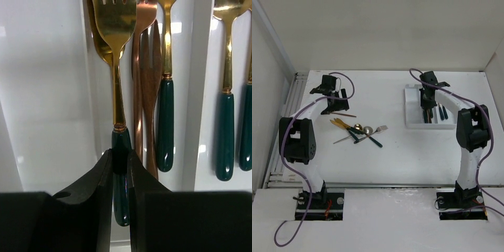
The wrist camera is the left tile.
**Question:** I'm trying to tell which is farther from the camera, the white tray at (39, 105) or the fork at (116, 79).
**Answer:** The white tray.

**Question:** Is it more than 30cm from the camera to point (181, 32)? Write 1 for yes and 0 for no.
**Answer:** 0

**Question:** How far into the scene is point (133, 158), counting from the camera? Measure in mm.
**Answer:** Approximately 121mm.

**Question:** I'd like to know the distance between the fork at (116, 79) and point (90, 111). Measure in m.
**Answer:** Approximately 0.042m.

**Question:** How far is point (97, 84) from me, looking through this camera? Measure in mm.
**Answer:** Approximately 167mm.

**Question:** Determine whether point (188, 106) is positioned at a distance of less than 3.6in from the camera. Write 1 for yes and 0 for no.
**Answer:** 0

